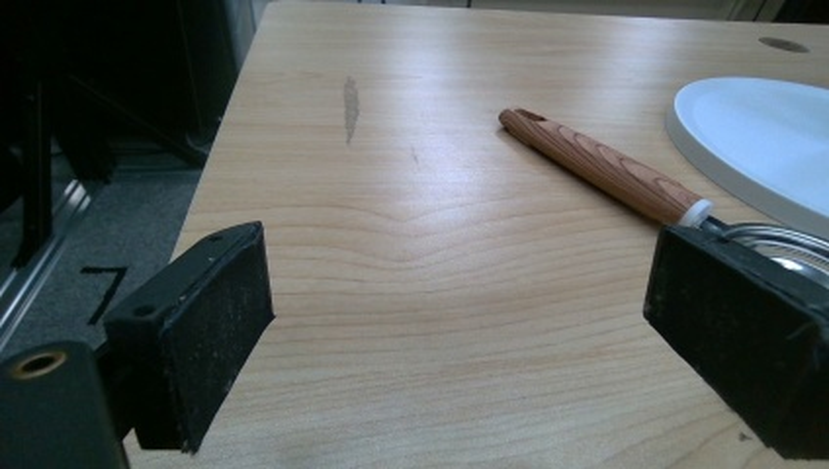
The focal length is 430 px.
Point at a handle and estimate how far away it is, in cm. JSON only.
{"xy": [632, 180], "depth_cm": 19.9}
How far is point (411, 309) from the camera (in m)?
0.152
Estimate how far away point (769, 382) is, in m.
0.065
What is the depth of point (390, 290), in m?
0.158
